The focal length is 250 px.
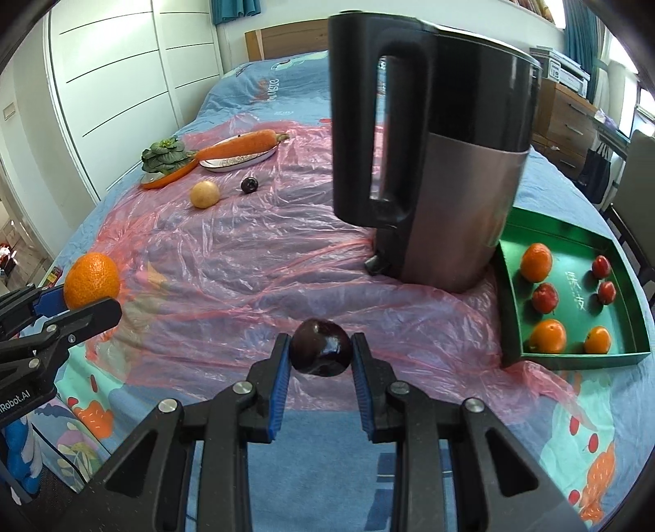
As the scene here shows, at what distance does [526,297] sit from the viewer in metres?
0.209

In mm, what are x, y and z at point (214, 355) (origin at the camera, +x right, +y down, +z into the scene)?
(-97, 74, 208)

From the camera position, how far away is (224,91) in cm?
97.5

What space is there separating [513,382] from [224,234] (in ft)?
1.193

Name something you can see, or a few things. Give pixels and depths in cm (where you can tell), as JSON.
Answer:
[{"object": "green tray", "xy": [573, 360]}, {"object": "orange", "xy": [536, 262], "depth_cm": 19.9}, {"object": "dark plum", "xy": [321, 347], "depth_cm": 10.4}]

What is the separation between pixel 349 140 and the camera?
0.129m

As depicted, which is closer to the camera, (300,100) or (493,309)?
(493,309)

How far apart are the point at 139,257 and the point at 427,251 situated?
0.382m

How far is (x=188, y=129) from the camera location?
796 mm

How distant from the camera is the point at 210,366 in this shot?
0.201 metres

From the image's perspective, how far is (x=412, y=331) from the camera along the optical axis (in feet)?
0.654

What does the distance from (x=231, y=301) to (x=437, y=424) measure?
22.4 centimetres

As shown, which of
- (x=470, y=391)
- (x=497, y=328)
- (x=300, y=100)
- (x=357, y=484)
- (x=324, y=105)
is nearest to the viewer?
(x=357, y=484)

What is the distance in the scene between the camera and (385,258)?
0.802 feet

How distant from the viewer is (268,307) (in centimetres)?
23.5

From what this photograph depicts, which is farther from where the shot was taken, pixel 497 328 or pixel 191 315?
pixel 191 315

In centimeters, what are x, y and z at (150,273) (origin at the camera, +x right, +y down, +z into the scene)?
(-23.2, -0.1, 28.9)

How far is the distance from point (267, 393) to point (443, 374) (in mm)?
158
